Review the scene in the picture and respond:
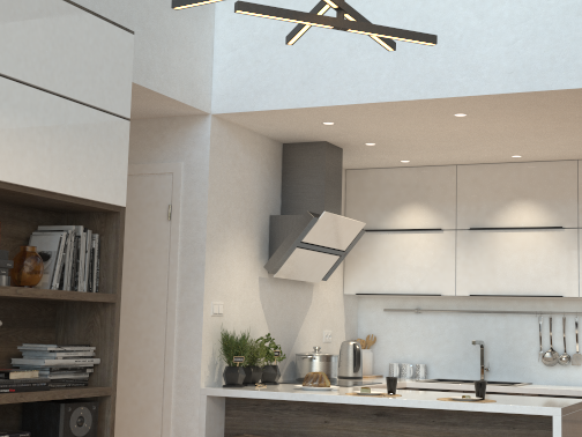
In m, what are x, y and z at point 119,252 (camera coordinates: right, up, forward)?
(-0.75, -0.15, 4.47)

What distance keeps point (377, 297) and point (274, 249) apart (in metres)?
1.62

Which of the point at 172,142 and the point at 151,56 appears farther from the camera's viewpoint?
the point at 172,142

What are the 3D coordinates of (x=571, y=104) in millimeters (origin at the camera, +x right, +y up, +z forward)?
(1478, 601, 5377)

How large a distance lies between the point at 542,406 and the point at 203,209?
2.15m

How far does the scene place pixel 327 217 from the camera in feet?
21.1

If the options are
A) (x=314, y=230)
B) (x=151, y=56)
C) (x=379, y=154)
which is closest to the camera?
(x=151, y=56)

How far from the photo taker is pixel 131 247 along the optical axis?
6.02 metres

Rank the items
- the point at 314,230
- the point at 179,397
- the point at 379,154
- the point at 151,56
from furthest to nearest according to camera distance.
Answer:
1. the point at 379,154
2. the point at 314,230
3. the point at 179,397
4. the point at 151,56

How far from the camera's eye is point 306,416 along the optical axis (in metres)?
5.68

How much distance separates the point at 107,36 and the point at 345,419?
2.47m

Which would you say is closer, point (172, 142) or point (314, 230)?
point (172, 142)

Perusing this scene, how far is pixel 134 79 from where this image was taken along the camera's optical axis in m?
5.18

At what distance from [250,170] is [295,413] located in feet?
5.02

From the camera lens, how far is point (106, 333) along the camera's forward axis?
4445 mm

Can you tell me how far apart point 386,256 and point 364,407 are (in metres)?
2.17

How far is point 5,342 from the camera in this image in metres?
4.26

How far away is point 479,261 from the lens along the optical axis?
23.8 feet

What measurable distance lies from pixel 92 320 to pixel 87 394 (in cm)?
37

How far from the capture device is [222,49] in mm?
5910

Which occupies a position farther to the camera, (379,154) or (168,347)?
(379,154)

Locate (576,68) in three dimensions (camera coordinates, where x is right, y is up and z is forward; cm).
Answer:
(141, 74, 503)

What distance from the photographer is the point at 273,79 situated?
18.9 feet
